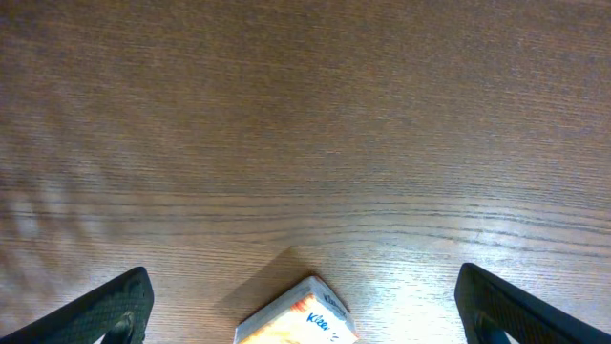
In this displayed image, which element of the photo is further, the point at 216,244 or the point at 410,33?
the point at 216,244

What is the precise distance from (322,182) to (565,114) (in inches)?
6.48

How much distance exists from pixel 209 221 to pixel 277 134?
0.07 meters

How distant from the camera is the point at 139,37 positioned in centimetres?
17.1

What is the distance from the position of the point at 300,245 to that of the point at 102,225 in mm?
131

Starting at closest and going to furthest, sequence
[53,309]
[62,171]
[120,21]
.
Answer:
[120,21] < [62,171] < [53,309]

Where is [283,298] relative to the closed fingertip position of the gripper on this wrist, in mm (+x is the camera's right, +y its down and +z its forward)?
(-16, 55, 122)

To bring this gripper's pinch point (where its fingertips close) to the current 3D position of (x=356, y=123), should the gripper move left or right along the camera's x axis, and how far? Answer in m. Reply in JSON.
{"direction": "right", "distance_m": 0.032}

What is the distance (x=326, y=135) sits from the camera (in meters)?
0.19

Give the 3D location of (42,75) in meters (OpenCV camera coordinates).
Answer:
(-0.149, -0.055, 0.173)

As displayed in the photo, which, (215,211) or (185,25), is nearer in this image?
(185,25)

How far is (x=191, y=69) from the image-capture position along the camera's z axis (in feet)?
0.58

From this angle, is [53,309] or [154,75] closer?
[154,75]

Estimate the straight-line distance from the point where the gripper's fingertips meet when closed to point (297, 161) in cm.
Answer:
11.0

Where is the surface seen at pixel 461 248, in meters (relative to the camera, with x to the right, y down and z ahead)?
(0.113, 0.056, 0.225)

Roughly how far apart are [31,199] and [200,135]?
0.12m

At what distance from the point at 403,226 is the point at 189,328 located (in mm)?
174

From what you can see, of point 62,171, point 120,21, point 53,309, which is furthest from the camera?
point 53,309

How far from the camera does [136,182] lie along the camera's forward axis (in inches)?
7.67

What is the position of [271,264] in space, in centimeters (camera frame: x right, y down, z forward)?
(-2.5, 6.4, 21.8)

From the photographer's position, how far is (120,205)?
0.652 ft

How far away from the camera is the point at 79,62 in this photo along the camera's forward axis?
0.566 ft

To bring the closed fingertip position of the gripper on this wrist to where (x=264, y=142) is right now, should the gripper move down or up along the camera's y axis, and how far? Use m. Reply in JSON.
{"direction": "up", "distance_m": 0.052}

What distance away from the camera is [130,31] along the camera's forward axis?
16.9cm

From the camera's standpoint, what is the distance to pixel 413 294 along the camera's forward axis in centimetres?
23.4

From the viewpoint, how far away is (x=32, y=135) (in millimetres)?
182

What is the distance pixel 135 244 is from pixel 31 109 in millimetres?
100
